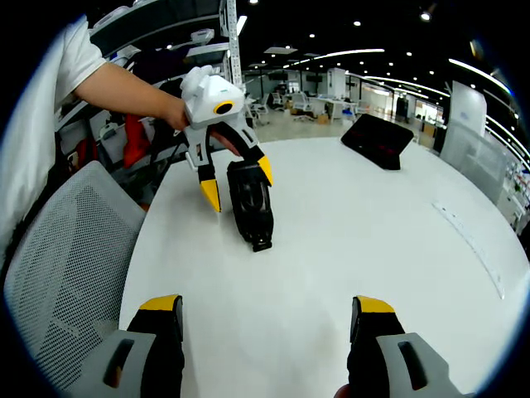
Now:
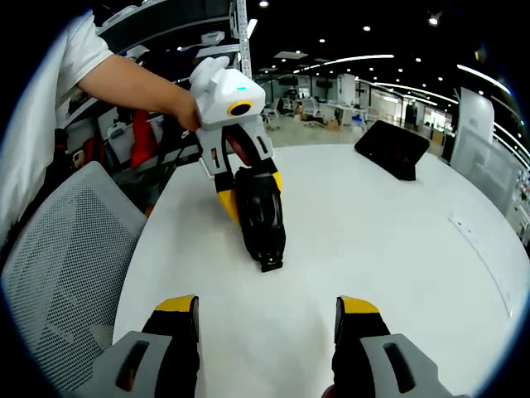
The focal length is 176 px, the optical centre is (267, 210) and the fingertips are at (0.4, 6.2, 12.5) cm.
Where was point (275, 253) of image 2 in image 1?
[265, 235]
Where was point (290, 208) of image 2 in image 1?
[281, 199]
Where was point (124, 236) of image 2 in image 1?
[124, 231]
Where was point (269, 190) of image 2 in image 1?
[257, 179]
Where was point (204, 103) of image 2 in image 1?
[193, 105]
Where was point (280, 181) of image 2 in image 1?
[269, 171]
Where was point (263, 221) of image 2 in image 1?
[253, 206]
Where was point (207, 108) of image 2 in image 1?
[196, 109]
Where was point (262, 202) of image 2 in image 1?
[252, 189]
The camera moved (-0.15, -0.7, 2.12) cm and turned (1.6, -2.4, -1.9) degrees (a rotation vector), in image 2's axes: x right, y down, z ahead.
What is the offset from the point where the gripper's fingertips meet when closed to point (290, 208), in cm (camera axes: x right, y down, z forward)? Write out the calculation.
Same point in image 1: (281, 199)
Lens distortion: small
With the camera's turn undone = (281, 199) rotated by (-1.6, 2.4, 1.9) degrees = (289, 204)
Disparity in y = 204 - 208 = -4 px, too small to triangulate
Depth ≈ 27.3 cm
Right of the camera = (x - centre x) · depth / focal length = (290 - 267) · 27.3 / 176 = 3.6 cm
Down from the camera = (y - centre y) · depth / focal length = (208 - 210) · 27.3 / 176 = -0.3 cm
From the fingertips = (right, down, depth) - fingertips = (3.6, -0.3, 27.3) - (0.4, 6.2, 12.5) = (3.2, -6.5, 14.8) cm
Between the fingers? no
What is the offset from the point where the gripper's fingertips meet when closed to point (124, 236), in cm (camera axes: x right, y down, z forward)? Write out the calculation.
Same point in image 1: (124, 231)
Lens distortion: noticeable, but triangulation still works here
With the camera's turn undone = (124, 231) rotated by (-1.6, 2.4, 1.9) degrees = (135, 231)
Disparity in x = 135 - 124 = 11 px
Pixels from centre = 135 - 267 = -132 px
Depth = (focal length · move right - pixels from centre · move ahead) / disparity = (176 · (-0.15) - (-132) · 2.12) / 11 = (-26.4 - (-279.84)) / 11 = 253.44 / 11 = 23.0 cm
Right of the camera ≈ -25.0 cm
Down from the camera ≈ 4.5 cm
From the fingertips = (right, down, depth) - fingertips = (-25.0, 4.5, 23.0) - (0.4, 6.2, 12.5) = (-25.4, -1.7, 10.5) cm
Between the fingers? no
